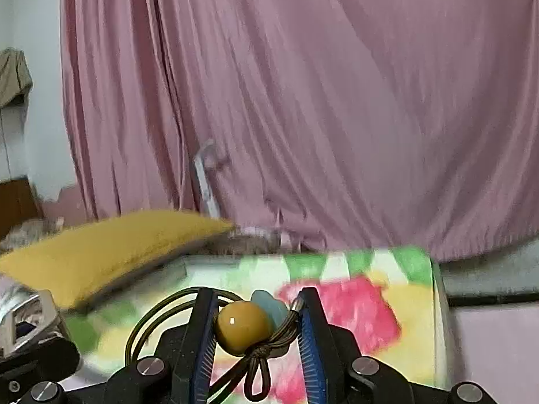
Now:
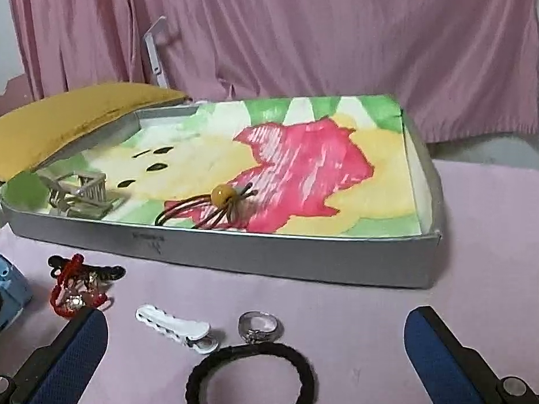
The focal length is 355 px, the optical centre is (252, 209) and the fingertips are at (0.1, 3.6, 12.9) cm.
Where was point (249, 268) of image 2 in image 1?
out of view
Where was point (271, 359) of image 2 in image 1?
out of view
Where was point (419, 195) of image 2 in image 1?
[440, 357]
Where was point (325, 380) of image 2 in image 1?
out of view
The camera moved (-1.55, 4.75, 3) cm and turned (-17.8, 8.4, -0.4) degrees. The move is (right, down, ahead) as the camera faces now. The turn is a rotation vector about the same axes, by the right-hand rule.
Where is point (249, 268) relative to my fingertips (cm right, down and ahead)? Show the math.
Same point in image 1: out of view, so can't triangulate
Depth ≈ 20.0 cm
Right of the camera = (x − centre x) × depth / focal length = (249 − 252) × 20.0 / 355 = -0.2 cm
Down from the camera = (y − centre y) × depth / focal length = (268 − 209) × 20.0 / 355 = 3.3 cm
Offset = (right, down, depth) − fingertips = (-0.2, 3.3, 20.0) − (0.1, 3.6, 12.9) = (-0.3, -0.3, 7.1) cm
Between the fingers? no
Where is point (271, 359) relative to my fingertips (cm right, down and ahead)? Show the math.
Same point in image 1: out of view, so can't triangulate
Depth ≈ 15.6 cm
Right of the camera ≈ 0.9 cm
Down from the camera ≈ 7.1 cm
Offset = (right, down, depth) − fingertips = (0.9, 7.1, 15.6) − (0.1, 3.6, 12.9) = (0.8, 3.5, 2.7) cm
Between the fingers? no
